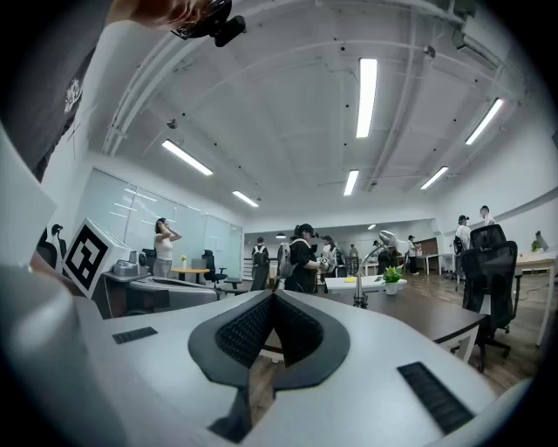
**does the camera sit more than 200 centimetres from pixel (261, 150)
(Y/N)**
Y.

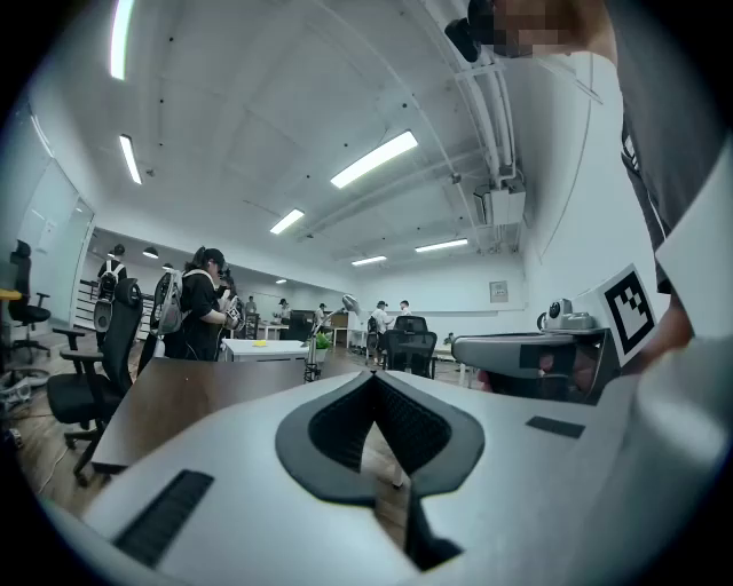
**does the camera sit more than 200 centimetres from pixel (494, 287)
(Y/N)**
Y.

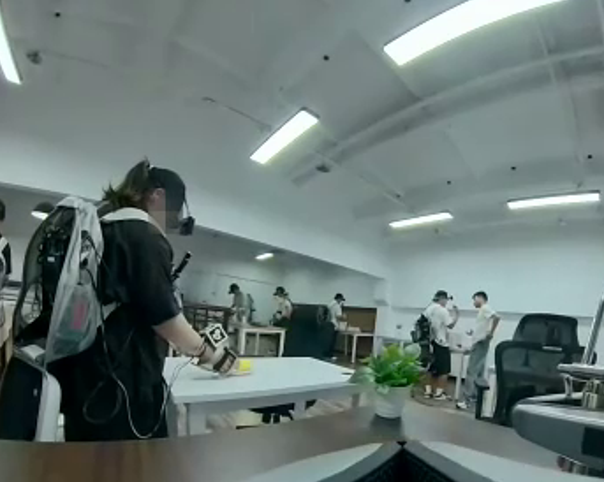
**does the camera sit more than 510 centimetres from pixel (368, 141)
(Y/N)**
N.

